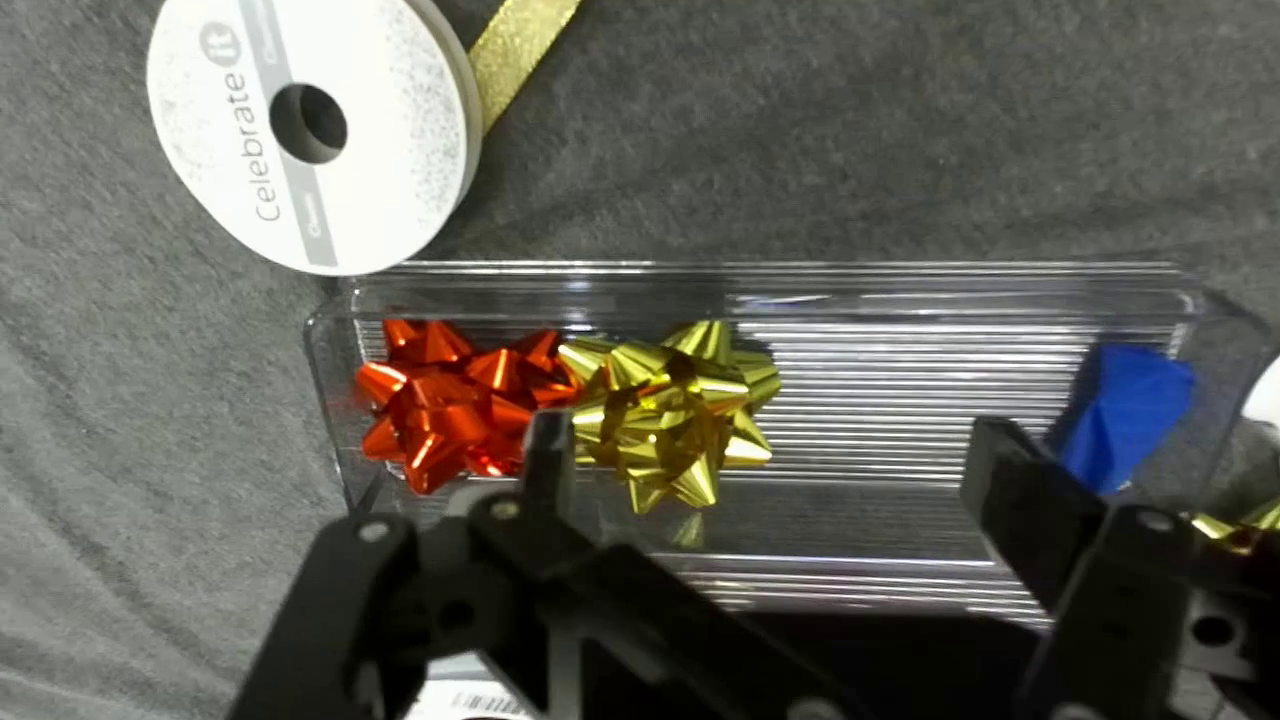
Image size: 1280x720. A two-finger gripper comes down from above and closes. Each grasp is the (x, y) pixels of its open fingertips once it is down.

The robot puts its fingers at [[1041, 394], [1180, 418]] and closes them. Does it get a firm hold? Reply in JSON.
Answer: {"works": true}

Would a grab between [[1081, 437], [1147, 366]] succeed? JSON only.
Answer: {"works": false, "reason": "too_narrow"}

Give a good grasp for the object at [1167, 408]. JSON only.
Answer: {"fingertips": [[1039, 481], [1198, 312]]}

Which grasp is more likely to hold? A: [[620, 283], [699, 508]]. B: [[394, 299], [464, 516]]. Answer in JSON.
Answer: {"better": "A", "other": "off_balance"}

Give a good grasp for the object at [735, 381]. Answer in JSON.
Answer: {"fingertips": [[570, 301], [580, 469]]}

